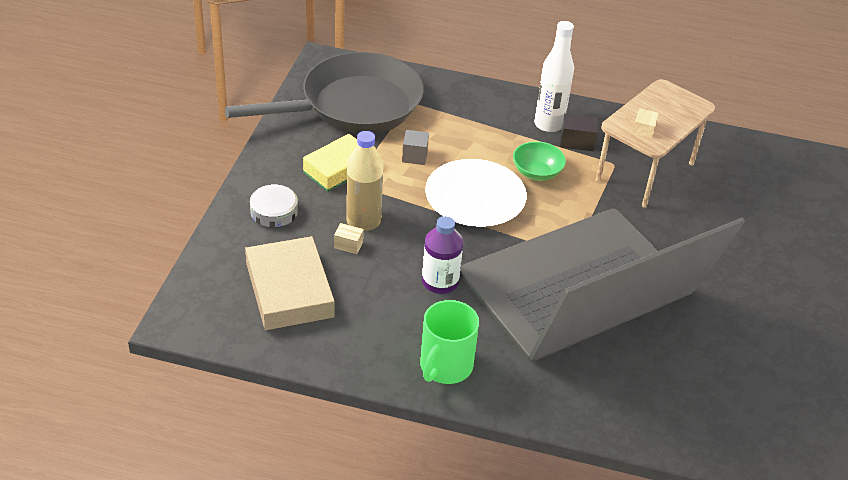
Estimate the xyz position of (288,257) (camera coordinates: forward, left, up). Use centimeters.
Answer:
(192.7, 22.9, -3.0)

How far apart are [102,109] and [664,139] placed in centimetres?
215.8

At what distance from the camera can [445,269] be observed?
190.0cm

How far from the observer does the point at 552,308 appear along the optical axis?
1.914 meters

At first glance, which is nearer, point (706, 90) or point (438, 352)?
point (438, 352)

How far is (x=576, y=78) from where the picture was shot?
3902mm

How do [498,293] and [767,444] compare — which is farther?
[498,293]

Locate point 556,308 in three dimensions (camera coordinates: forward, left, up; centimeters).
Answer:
(170.7, -19.8, -10.3)

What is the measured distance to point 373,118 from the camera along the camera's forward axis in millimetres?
2271

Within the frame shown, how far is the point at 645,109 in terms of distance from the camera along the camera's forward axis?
212.2 cm

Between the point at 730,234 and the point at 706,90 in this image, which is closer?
the point at 730,234

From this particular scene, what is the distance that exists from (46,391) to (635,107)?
1623 millimetres

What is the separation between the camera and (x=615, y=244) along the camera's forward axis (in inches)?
80.18

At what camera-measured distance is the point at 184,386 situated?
9.369 ft

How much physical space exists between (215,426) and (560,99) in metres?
1.195

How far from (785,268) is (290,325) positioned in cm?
88.4

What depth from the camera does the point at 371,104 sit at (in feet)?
7.556
